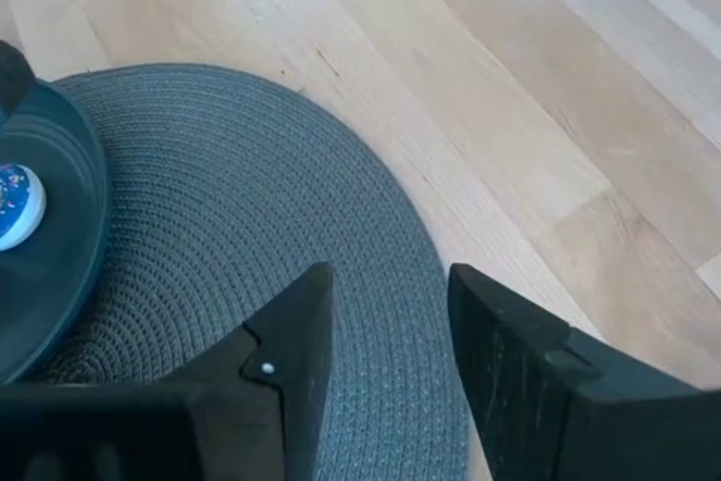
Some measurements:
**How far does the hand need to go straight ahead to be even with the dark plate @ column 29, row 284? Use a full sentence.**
In the pointing direction, the distance still to close between the jaws and the dark plate is 5.1 inches.

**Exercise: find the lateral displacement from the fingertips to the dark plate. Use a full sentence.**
The TCP must translate sideways to align with the dark plate, by 7.2 inches left.

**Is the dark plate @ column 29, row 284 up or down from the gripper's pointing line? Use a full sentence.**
In the end effector's frame, pointing straight at the dark plate @ column 29, row 284 requires the gripper to move down.

